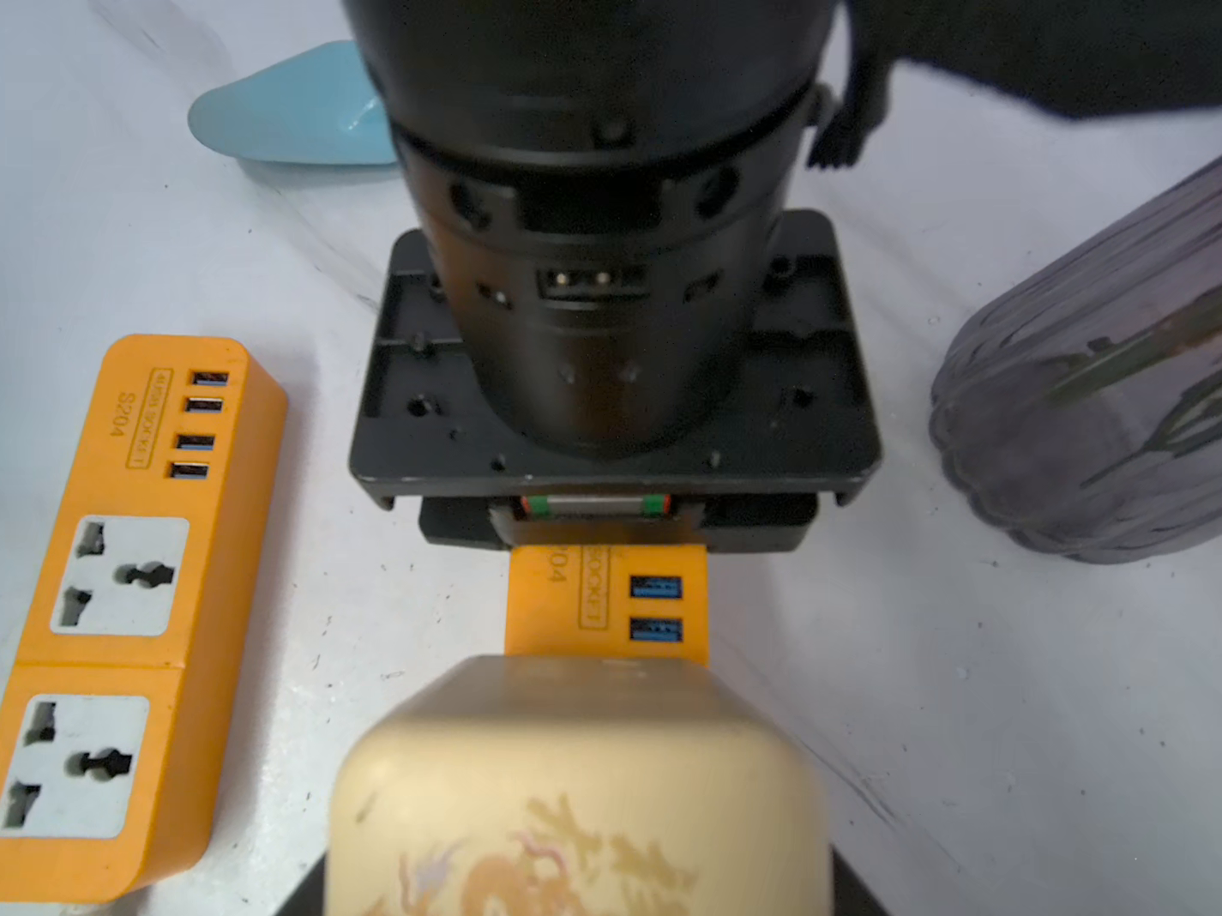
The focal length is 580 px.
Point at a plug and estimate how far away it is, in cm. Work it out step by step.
Location: (560, 739)
Edges: (329, 842), (827, 842)
Size in pixels = 827 - 329 = 498 px
Physical size ≈ 5.4 cm
Depth = focal length · physical size / size in pixels = 580 · 5.4 / 498 = 6.3 cm
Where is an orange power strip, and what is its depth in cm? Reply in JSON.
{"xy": [605, 605], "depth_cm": 13.5}
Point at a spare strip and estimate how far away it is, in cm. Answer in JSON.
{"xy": [116, 625], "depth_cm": 16.8}
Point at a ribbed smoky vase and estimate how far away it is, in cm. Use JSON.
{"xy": [1183, 358], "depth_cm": 15.4}
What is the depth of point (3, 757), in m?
0.157
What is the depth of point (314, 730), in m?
0.192
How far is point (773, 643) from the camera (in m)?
0.207
